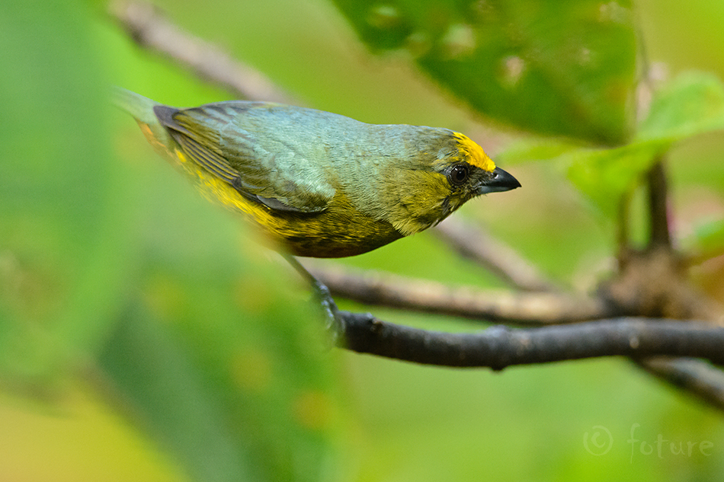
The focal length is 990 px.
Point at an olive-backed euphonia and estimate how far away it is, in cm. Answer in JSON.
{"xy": [320, 171], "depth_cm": 22.3}
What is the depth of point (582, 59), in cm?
25.8
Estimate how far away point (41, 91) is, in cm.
12.4
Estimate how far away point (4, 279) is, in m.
0.120
